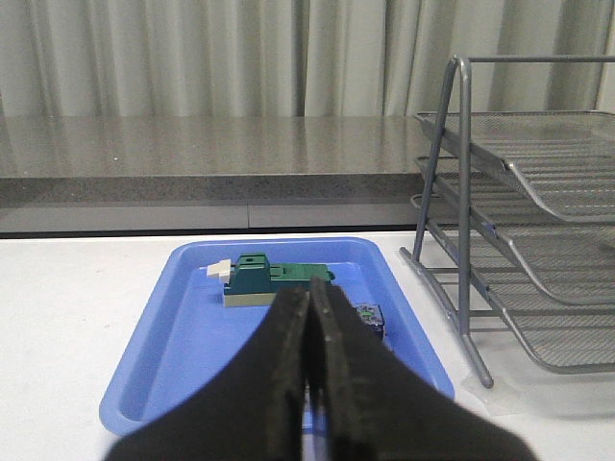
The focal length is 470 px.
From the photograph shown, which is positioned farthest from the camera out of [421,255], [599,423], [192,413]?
[421,255]

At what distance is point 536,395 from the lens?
399 millimetres

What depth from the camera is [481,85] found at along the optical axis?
4.350ft

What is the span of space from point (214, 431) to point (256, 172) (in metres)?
0.662

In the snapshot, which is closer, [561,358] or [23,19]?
[561,358]

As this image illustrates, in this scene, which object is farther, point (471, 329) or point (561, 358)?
point (471, 329)

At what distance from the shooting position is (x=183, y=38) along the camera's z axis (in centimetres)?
123.7

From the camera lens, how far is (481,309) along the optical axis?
1.645ft

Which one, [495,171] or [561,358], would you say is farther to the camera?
[561,358]

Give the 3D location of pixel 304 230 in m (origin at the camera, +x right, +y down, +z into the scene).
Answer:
(-0.007, 0.034, 0.742)

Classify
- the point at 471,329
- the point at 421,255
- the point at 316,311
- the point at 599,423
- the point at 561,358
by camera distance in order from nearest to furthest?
1. the point at 316,311
2. the point at 599,423
3. the point at 561,358
4. the point at 471,329
5. the point at 421,255

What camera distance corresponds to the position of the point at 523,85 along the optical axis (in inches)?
53.49

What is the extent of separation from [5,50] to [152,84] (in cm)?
35.2

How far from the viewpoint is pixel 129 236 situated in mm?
722

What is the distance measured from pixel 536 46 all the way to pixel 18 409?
1.412m

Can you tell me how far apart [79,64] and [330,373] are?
136.0 cm

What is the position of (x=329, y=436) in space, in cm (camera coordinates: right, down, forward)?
(0.3, 3.6, 7.4)

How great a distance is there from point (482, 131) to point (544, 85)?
2.746 feet

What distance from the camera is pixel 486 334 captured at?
0.482 meters

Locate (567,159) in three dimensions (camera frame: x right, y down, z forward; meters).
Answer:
(0.294, -0.056, 0.540)

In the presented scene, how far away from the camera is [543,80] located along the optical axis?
1.326 metres

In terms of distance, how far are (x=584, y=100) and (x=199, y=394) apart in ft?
5.097

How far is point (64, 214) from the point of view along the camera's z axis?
70.7 centimetres
